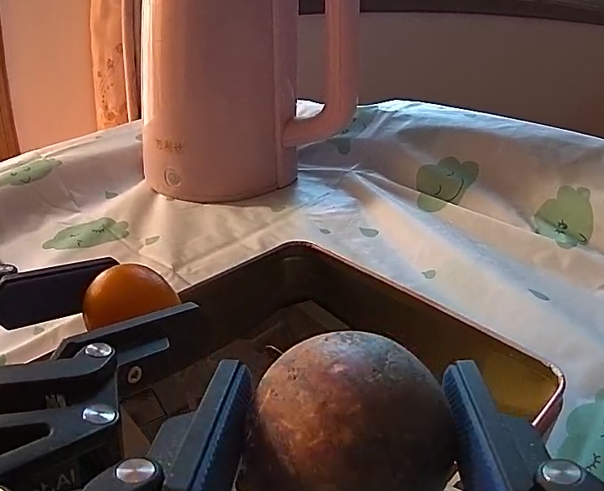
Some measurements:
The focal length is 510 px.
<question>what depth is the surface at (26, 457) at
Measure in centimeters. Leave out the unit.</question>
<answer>8.0</answer>
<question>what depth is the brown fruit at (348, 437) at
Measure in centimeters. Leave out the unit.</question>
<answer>8.9</answer>
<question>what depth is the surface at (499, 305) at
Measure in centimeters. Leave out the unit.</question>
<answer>26.4</answer>
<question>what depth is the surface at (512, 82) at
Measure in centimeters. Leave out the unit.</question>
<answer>155.7</answer>
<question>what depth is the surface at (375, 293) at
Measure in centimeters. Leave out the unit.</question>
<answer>22.8</answer>
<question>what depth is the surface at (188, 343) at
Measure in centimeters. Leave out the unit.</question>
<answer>15.4</answer>
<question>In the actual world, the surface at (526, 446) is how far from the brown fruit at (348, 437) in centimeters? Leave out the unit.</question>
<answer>3.3</answer>
